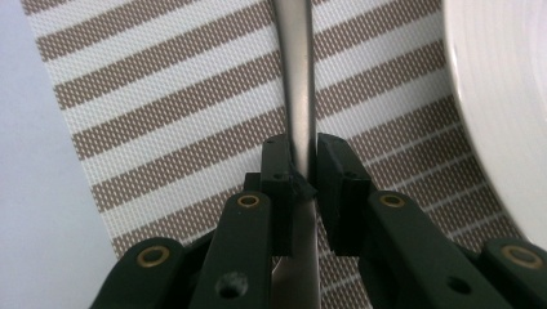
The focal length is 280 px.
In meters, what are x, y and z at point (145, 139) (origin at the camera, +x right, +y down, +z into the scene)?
(-0.052, -0.006, 0.113)

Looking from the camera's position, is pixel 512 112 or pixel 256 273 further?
pixel 512 112

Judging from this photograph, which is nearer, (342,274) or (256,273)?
(256,273)

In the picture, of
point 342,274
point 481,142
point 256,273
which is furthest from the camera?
point 342,274

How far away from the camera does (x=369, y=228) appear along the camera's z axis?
0.070 metres

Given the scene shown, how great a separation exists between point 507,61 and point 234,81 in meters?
0.091

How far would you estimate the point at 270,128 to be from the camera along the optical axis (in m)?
0.111

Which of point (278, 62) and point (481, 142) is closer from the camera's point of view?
point (481, 142)

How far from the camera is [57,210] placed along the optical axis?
112 millimetres

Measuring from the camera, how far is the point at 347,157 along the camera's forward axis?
0.082 meters

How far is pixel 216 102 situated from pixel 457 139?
0.319 ft

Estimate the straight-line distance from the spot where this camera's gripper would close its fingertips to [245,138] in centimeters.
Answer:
2.3

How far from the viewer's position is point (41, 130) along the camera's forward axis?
0.377ft

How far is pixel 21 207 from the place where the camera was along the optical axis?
0.368 ft

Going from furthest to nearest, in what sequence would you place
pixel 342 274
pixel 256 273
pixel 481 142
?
pixel 342 274 > pixel 481 142 > pixel 256 273

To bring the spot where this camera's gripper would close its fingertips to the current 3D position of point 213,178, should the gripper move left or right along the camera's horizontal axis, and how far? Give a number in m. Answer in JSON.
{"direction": "left", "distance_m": 0.034}

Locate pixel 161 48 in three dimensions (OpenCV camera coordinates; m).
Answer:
(-0.047, -0.045, 0.116)

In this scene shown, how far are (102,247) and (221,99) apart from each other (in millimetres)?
75

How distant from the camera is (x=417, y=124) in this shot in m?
0.111

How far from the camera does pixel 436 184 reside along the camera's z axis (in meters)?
0.109

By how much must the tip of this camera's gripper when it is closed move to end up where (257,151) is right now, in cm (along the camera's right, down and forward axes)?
(-1.6, -0.3, 0.0)

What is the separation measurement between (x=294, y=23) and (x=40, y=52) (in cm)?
10.8

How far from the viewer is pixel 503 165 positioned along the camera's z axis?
7.4 centimetres

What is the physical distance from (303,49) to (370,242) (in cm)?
6.7

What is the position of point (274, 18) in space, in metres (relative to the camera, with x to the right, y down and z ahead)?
(0.000, -0.056, 0.115)

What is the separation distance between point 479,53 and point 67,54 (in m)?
0.151

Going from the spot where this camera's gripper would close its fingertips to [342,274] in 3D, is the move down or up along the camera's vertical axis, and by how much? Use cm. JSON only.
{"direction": "down", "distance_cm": 4.3}
